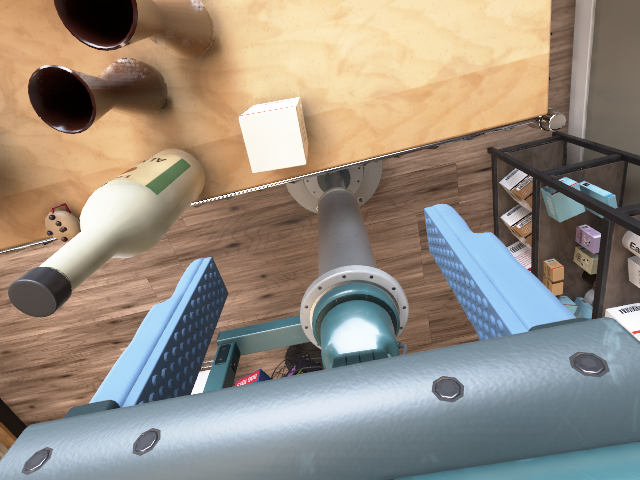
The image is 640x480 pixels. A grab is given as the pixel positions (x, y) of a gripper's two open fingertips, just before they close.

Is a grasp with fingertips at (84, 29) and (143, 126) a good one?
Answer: No

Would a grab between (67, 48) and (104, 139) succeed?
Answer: Yes

